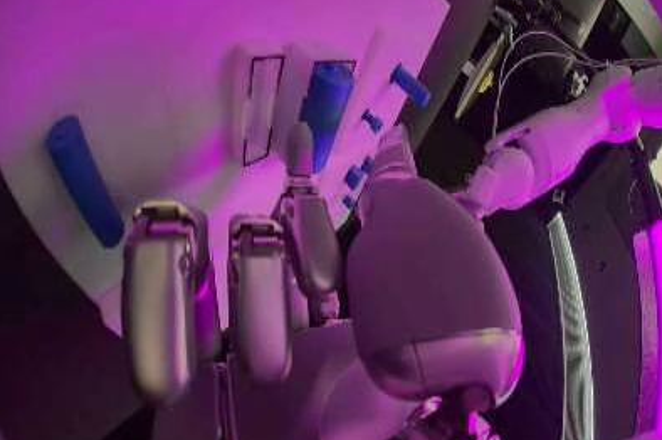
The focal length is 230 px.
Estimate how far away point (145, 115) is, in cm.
7.2
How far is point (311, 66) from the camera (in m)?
0.11
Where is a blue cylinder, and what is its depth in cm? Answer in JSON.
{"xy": [325, 111], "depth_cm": 13.0}
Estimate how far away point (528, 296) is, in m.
1.35
